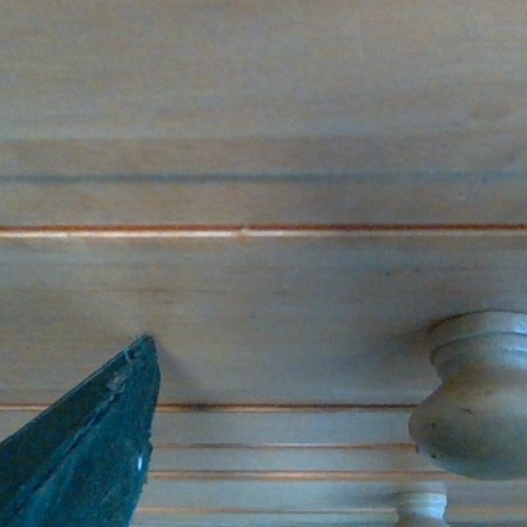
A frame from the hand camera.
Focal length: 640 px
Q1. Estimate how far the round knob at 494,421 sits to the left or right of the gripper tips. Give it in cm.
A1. 1.0 to the right

